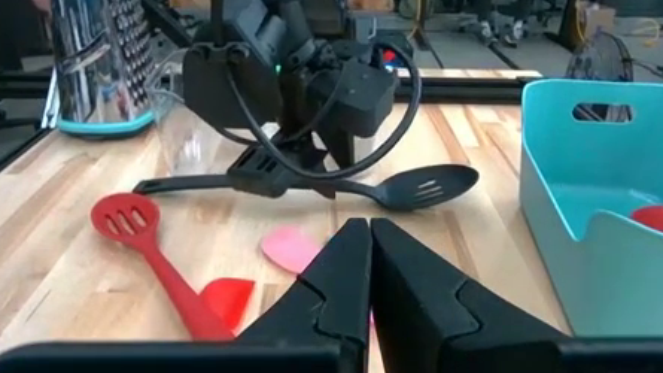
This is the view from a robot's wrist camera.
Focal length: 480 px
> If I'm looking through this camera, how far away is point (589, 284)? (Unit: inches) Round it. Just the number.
13
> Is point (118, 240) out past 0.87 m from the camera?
no
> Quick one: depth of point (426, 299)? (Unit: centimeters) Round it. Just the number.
7
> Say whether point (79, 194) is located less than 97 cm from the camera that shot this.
yes
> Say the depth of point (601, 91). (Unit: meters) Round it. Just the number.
0.48
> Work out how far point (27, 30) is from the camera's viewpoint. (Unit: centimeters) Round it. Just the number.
330
